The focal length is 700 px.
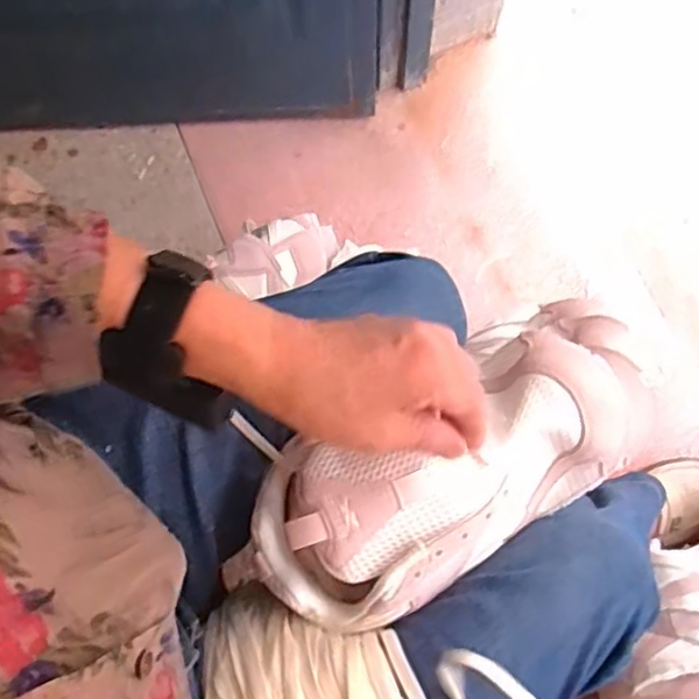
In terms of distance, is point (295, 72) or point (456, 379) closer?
point (456, 379)

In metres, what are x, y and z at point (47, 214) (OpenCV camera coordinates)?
(-0.120, -0.054, 0.279)

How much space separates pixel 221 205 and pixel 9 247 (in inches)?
30.65

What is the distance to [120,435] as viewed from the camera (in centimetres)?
41.4

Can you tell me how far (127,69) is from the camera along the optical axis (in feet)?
2.910

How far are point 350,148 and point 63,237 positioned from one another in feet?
2.552

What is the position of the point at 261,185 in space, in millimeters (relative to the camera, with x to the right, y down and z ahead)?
(-128, -238, 1018)

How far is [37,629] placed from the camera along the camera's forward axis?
26.2 centimetres

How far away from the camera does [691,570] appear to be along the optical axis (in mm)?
709

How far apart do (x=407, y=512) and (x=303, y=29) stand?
27.45 inches

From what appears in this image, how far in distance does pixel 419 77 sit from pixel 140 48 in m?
0.385

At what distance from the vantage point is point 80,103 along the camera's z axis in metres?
0.939

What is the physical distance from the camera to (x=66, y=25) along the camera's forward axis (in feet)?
2.639

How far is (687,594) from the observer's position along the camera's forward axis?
2.273ft

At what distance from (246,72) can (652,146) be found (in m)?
0.612

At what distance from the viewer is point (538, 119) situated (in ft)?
3.417

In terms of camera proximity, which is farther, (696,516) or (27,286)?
(696,516)

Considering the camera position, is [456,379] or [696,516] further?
[696,516]

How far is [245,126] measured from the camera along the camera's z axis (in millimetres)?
995

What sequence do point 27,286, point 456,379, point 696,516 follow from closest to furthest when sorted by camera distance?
1. point 27,286
2. point 456,379
3. point 696,516

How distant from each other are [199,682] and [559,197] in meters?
0.813

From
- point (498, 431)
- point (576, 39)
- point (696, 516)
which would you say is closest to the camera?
point (498, 431)

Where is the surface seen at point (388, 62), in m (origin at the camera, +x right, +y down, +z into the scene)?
(0.055, -0.402, 0.981)
